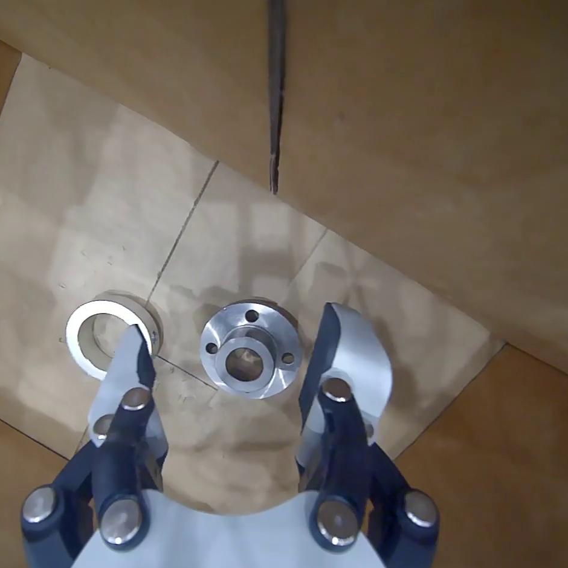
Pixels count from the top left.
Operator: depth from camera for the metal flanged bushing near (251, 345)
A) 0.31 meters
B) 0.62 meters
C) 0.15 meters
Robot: C
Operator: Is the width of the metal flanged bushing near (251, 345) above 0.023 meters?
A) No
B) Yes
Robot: B
